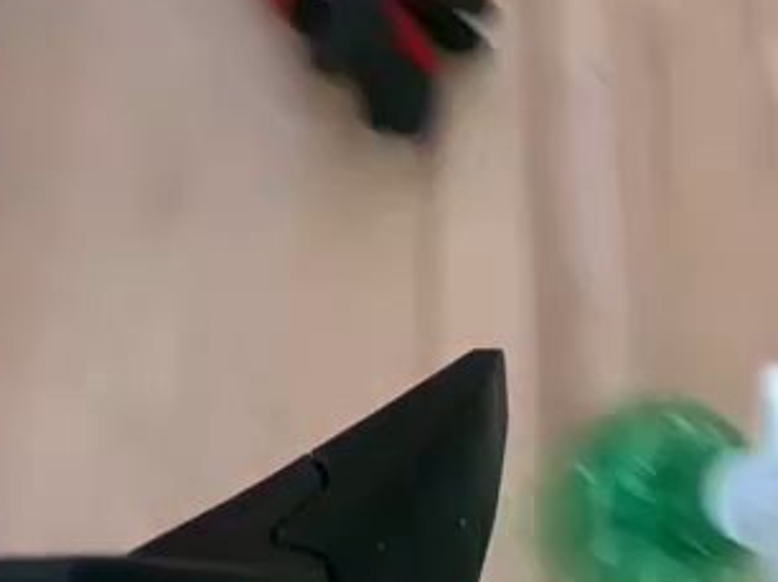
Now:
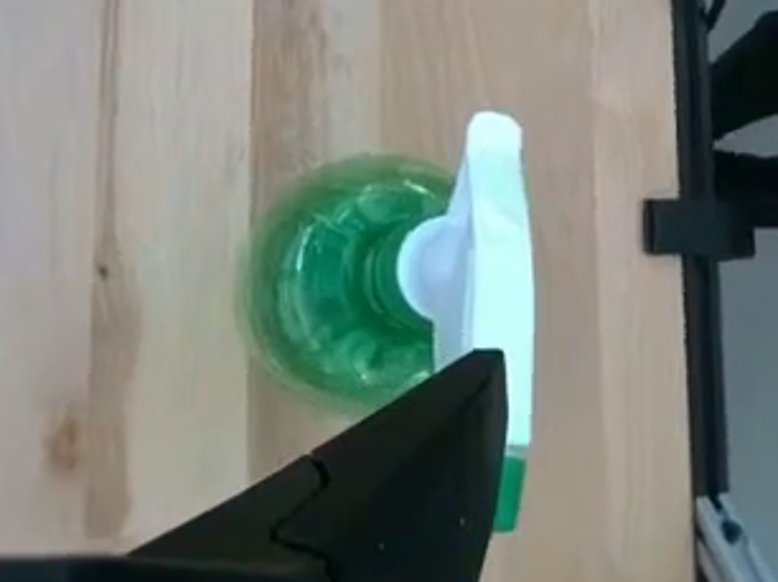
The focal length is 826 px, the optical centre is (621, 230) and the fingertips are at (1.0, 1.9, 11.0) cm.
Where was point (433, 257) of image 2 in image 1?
[749, 494]
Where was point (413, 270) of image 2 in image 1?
[731, 506]
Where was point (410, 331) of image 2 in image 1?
[708, 553]
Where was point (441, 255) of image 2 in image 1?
[757, 493]
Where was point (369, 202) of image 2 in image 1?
[653, 439]
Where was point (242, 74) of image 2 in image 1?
[525, 337]
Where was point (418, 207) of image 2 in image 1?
[695, 440]
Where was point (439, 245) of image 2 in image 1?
[754, 484]
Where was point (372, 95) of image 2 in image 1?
[624, 338]
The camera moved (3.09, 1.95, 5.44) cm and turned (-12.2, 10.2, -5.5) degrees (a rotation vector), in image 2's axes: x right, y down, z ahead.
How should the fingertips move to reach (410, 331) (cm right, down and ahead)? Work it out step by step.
In image 1: (708, 553)
Lens distortion: small
With the camera's turn undone = (708, 553) rotated by (12.2, -10.2, 5.5) degrees = (538, 363)
Shift in x = 538 − 410 = 128 px
Pixels from centre = 538 − 621 = -83 px
Depth = (focal length × move right − pixels from centre × move ahead) ÷ shift = (826 × 3.09 − (-83) × 5.44) ÷ 128 = (2552.34 − (-451.52)) ÷ 128 = 3003.86 ÷ 128 = 23.5 cm
Right of the camera = (x − centre x) × depth ÷ focal length = (410 − 621) × 23.5 ÷ 826 = -6.0 cm
Down from the camera = (y − centre y) × depth ÷ focal length = (331 − 230) × 23.5 ÷ 826 = 2.9 cm
Offset = (right, down, depth) − fingertips = (-6.0, 2.9, 23.5) − (1.0, 1.9, 11.0) = (-7.0, 1.0, 12.5) cm
Between the fingers? no
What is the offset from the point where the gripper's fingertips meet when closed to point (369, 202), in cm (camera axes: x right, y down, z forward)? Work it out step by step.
In image 1: (653, 439)
Lens distortion: small
With the camera's turn undone = (653, 439) rotated by (12.2, -10.2, 5.5) degrees = (495, 255)
Shift in x = 495 − 369 = 126 px
Pixels from centre = 495 − 621 = -126 px
Depth = (focal length × move right − pixels from centre × move ahead) ÷ shift = (826 × 3.09 − (-126) × 5.44) ÷ 126 = (2552.34 − (-685.44)) ÷ 126 = 3237.78 ÷ 126 = 25.7 cm
Right of the camera = (x − centre x) × depth ÷ focal length = (369 − 621) × 25.7 ÷ 826 = -7.8 cm
Down from the camera = (y − centre y) × depth ÷ focal length = (202 − 230) × 25.7 ÷ 826 = -0.9 cm
Offset = (right, down, depth) − fingertips = (-7.8, -0.9, 25.7) − (1.0, 1.9, 11.0) = (-8.8, -2.8, 14.7) cm
Between the fingers? no
